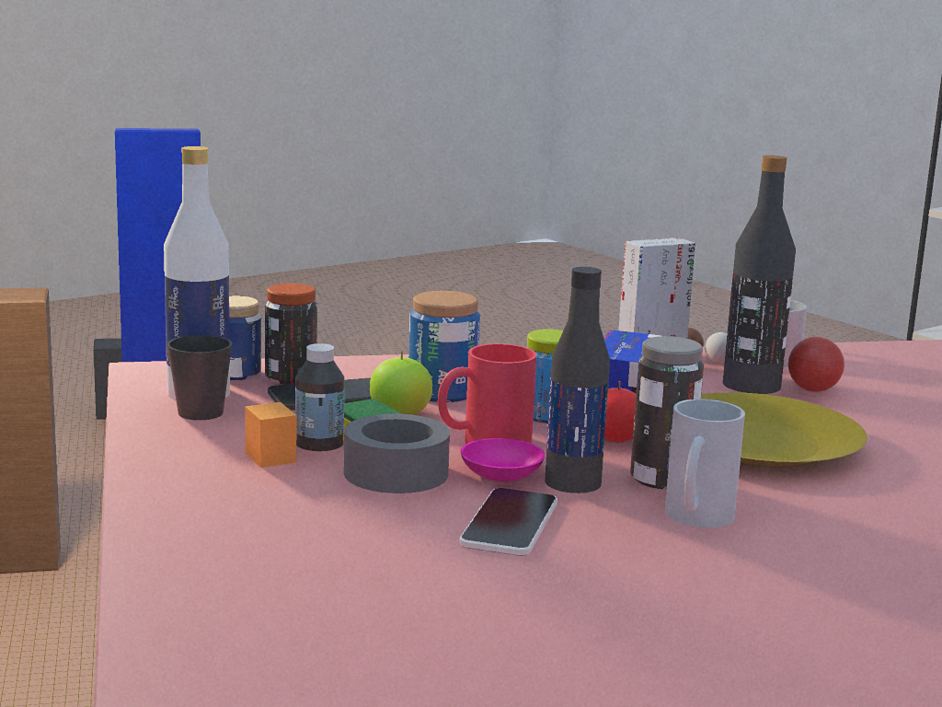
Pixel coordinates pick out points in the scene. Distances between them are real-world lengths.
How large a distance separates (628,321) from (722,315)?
3.574m

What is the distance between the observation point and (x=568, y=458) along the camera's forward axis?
1.447 metres

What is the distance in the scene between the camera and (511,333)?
4.976 meters

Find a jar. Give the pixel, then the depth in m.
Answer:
(657,400), 1.447 m

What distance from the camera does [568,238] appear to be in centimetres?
648.2

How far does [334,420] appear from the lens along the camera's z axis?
154.1cm

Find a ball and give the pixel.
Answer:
[717,347]

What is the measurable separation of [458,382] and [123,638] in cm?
67.8

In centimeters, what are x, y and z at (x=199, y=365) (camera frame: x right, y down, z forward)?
(-31.0, 1.4, 159.9)

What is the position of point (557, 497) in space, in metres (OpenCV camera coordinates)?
(0.090, 0.148, 1.443)

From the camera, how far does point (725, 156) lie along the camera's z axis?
5.661 m

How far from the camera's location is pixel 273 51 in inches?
215.25

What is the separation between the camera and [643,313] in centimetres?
184.4

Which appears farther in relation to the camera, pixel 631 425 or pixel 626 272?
pixel 626 272

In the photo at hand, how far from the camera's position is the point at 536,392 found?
1653mm

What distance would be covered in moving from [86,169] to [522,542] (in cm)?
415.6

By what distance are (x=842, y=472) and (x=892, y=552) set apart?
0.211 meters

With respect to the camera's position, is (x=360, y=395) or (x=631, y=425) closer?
(x=631, y=425)
